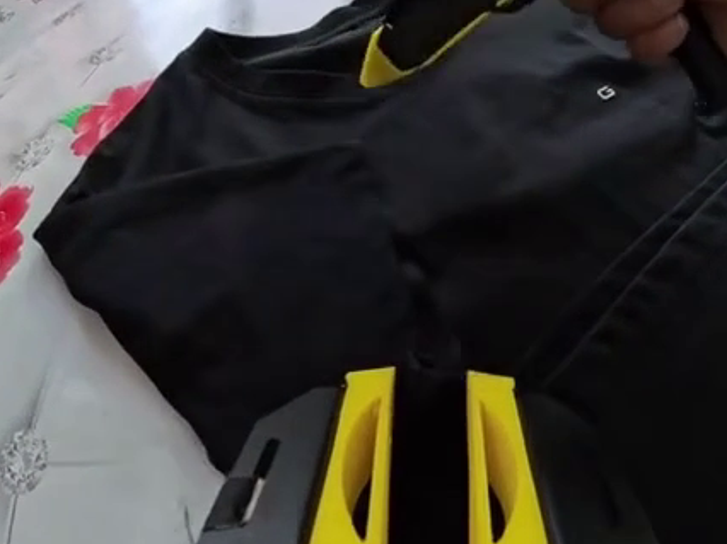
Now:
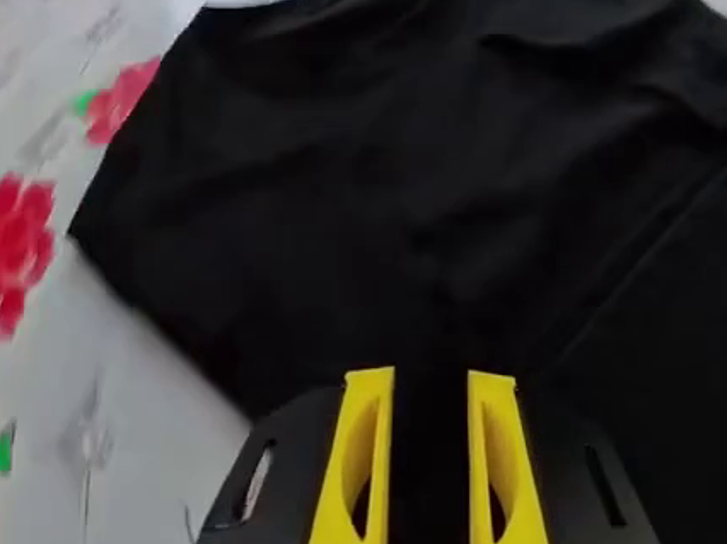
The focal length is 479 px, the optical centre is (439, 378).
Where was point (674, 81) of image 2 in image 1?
[666, 105]
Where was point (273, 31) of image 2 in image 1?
[271, 57]
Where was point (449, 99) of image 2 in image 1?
[441, 121]
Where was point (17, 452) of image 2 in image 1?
out of view
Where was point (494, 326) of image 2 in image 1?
[480, 341]
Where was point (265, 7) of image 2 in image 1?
[264, 39]
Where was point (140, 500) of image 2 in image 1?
[70, 530]
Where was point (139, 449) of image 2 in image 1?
[75, 469]
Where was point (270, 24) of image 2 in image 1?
[268, 52]
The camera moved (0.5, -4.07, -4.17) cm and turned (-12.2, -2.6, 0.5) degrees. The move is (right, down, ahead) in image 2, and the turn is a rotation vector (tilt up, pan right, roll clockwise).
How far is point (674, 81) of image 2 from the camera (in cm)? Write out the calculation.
Same point in image 1: (666, 105)
Lens distortion: too large to triangulate
Estimated depth ≈ 29.2 cm
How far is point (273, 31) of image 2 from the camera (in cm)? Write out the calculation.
Same point in image 1: (271, 57)
Lens distortion: too large to triangulate
Estimated depth ≈ 28.7 cm
